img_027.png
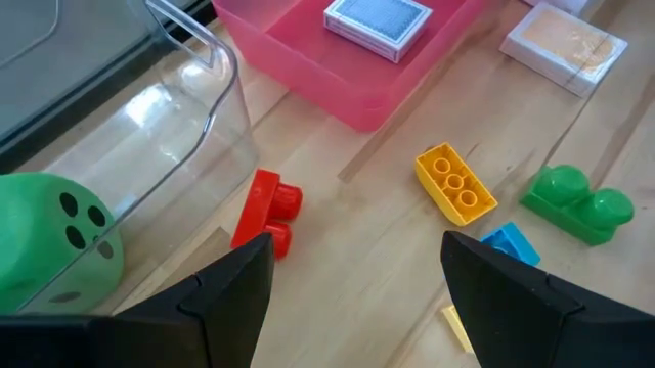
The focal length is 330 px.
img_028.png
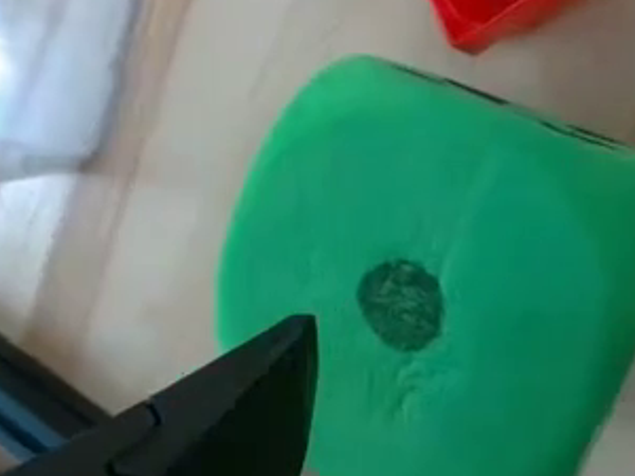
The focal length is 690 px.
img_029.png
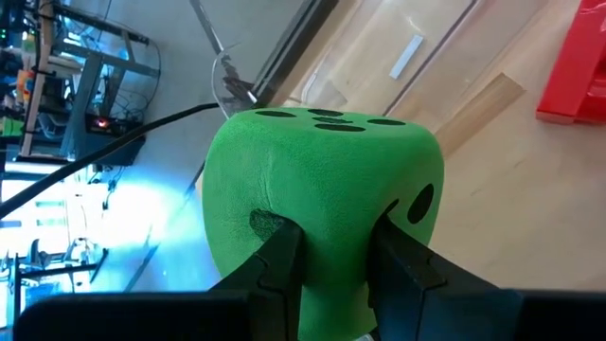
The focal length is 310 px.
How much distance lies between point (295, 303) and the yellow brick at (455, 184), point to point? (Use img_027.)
around 154 millimetres
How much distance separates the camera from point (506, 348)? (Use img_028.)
around 112 millimetres
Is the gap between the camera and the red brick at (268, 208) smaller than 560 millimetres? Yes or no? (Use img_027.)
yes
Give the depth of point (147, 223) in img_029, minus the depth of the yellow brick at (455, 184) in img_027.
2624 millimetres
